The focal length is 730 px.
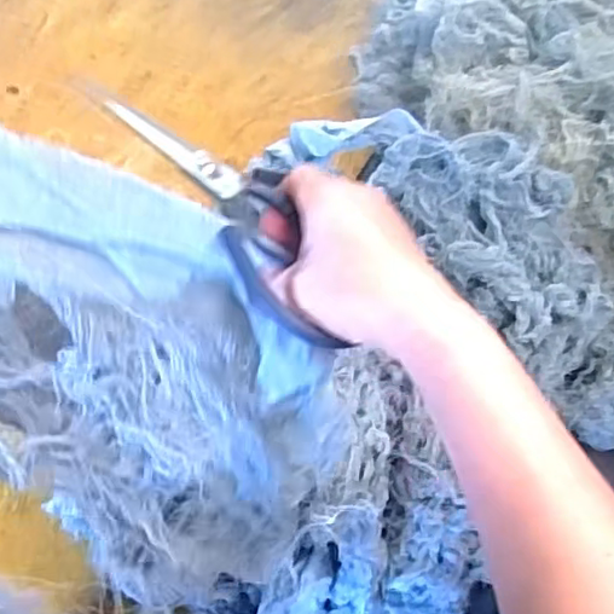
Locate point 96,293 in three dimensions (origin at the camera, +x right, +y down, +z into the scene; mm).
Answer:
(-107, -6, 384)

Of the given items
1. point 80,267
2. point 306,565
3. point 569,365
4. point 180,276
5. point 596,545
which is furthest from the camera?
point 569,365

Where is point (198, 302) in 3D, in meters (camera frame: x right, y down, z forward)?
(-0.061, -0.002, 0.422)

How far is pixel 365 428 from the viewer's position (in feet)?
2.156

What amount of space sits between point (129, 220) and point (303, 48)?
0.843 metres

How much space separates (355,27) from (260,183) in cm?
81.0

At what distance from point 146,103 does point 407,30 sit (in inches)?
15.63

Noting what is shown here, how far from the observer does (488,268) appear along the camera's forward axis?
2.463ft

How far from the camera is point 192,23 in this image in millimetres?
1182

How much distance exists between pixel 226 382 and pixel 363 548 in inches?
12.13

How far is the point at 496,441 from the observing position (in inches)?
12.34

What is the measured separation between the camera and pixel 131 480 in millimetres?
459

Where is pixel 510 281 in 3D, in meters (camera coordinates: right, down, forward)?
(0.213, -0.027, 0.752)

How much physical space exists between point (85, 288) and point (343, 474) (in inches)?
12.43

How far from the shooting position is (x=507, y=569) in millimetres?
315

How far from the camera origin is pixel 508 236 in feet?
2.592

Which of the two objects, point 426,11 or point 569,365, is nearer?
point 569,365

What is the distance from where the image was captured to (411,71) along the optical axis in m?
1.021

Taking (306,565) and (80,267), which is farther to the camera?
(306,565)

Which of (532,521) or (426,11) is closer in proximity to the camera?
(532,521)

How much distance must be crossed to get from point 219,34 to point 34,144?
91.5cm

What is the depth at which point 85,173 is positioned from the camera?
33.7 cm

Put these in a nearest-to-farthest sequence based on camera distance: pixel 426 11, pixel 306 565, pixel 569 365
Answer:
pixel 306 565 → pixel 569 365 → pixel 426 11
